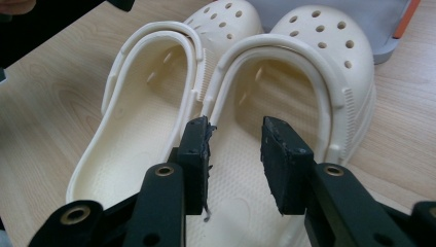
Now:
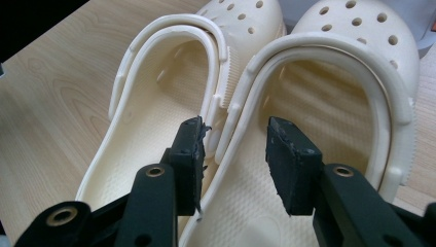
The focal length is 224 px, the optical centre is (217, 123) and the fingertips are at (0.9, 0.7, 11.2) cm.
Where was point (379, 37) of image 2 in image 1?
[338, 41]
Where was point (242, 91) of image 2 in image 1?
[214, 85]
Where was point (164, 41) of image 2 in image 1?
[150, 45]
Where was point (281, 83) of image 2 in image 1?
[258, 83]
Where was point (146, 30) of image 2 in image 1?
[135, 35]
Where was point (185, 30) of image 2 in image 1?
[168, 34]
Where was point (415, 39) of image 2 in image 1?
[371, 44]
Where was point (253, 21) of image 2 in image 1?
[232, 28]
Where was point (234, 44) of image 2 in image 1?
[212, 48]
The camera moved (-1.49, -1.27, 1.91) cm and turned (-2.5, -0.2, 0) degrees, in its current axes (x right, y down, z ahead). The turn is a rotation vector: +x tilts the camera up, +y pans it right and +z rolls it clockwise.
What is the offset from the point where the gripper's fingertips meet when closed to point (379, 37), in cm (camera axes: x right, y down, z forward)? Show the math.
In image 1: (338, 41)
Lens distortion: small
Without the rotation = (338, 41) rotated by (2.5, 0.2, 0) degrees = (341, 30)
Parallax in x = 341 - 379 = -38 px
Pixels from centre = 341 - 217 = 124 px
Depth = (focal length * move right - pixels from centre * move ahead) / parallax = (224 * (-1.49) - 124 * 1.91) / (-38) = (-333.76 - 236.84) / (-38) = -570.6 / (-38) = 15.0 cm
Right of the camera: about 11.0 cm
Down from the camera: about -5.8 cm
Offset = (right, down, depth) - fingertips = (11.0, -5.8, 15.0) - (0.9, 0.7, 11.2) = (10.1, -6.5, 3.8) cm
Between the fingers? no
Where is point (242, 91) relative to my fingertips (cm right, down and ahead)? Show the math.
In image 1: (214, 85)
Lens distortion: small
Without the rotation = (214, 85) rotated by (2.5, 0.2, 0) degrees = (215, 75)
Parallax in x = 215 - 242 = -27 px
Pixels from centre = 215 - 217 = -2 px
Depth = (focal length * move right - pixels from centre * move ahead) / parallax = (224 * (-1.49) - (-2) * 1.91) / (-27) = (-333.76 - (-3.82)) / (-27) = -329.94 / (-27) = 12.2 cm
Right of the camera = (x - centre x) * depth / focal length = (242 - 217) * 12.2 / 224 = 1.4 cm
Down from the camera = (y - centre y) * depth / focal length = (91 - 123) * 12.2 / 224 = -1.7 cm
Offset = (right, down, depth) - fingertips = (1.4, -1.7, 12.2) - (0.9, 0.7, 11.2) = (0.5, -2.4, 1.0) cm
Between the fingers? no
